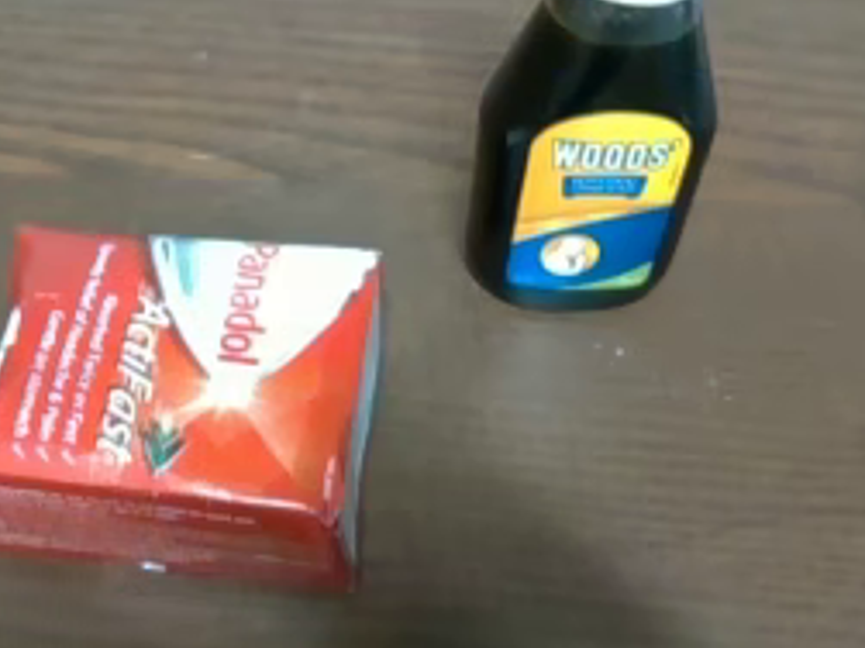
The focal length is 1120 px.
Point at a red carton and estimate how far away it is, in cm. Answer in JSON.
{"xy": [160, 446], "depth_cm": 21.9}
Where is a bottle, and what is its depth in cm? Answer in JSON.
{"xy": [597, 115], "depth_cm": 23.5}
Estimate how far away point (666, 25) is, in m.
0.22
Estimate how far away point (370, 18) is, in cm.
36.6
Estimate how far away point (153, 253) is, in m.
0.25
